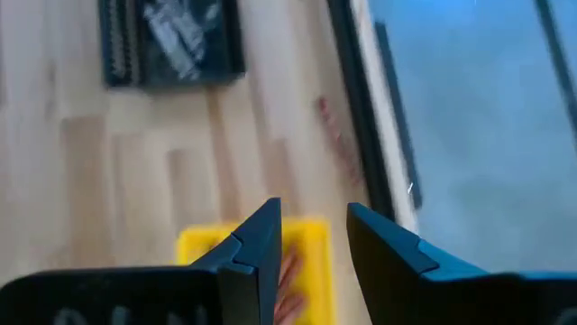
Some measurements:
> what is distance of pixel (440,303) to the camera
Roughly 52 mm.
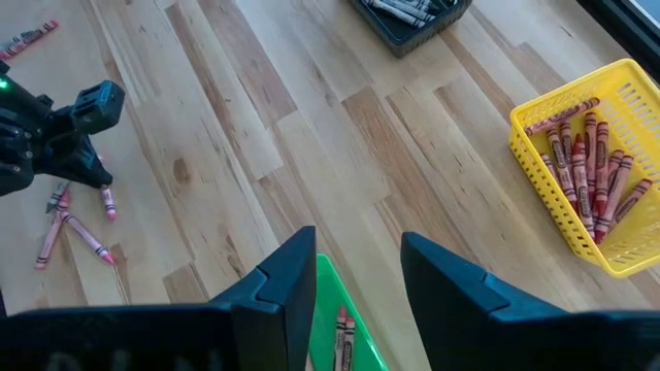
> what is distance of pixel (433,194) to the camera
Roughly 337 mm.
